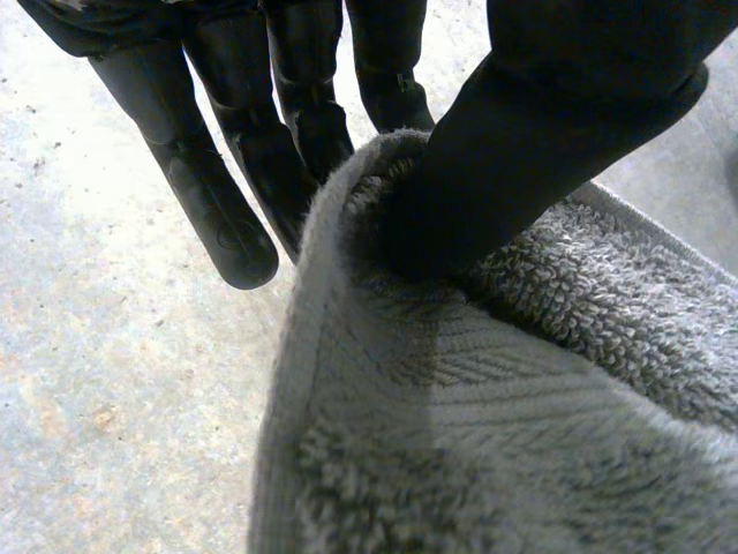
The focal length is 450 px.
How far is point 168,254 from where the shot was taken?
2.209 ft

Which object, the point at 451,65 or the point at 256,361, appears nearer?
the point at 256,361

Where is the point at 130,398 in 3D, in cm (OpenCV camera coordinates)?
(-32.7, 16.1, 61.5)

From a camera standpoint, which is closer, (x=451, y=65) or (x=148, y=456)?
(x=148, y=456)

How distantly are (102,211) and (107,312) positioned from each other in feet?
0.491

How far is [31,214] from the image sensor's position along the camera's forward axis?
2.062 feet

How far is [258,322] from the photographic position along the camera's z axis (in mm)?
692

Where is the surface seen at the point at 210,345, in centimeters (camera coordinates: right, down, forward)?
(-23.4, 9.5, 66.3)

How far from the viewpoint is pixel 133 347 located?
0.630 metres

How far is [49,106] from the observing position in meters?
0.669

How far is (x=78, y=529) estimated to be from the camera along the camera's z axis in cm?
56.5

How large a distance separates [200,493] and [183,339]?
21.2cm

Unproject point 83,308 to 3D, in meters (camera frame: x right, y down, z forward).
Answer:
(-0.397, 0.039, 0.622)

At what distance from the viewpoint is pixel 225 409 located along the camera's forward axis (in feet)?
2.133

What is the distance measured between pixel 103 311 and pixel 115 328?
0.030 metres

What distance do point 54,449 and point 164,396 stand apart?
0.140 meters

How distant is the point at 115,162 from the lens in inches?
26.74

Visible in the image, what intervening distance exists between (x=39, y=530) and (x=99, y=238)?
1.250 ft

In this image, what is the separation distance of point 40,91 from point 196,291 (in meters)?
0.380

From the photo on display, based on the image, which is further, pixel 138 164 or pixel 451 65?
pixel 451 65

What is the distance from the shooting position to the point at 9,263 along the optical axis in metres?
0.606
